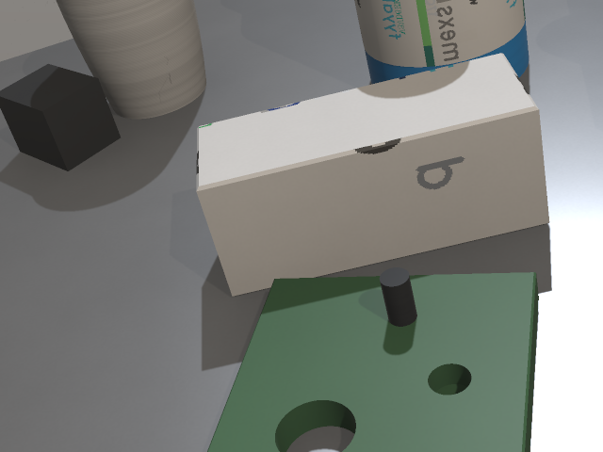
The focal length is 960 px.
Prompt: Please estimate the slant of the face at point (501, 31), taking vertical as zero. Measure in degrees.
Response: 0 deg.

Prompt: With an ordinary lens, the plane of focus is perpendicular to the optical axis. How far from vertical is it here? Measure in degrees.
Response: 34 deg.

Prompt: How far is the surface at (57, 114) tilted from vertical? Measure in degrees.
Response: 0 deg.

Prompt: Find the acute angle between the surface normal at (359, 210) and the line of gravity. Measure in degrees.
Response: 90 deg.

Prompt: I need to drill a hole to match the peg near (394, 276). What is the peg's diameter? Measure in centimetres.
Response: 0.7 cm.

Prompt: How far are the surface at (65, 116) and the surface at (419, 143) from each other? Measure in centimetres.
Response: 14.4 cm.

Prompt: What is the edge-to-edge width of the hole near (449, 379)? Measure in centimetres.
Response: 0.9 cm.

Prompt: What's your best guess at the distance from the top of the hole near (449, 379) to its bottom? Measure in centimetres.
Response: 0.6 cm.

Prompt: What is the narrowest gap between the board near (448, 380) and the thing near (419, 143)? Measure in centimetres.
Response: 0.6 cm.

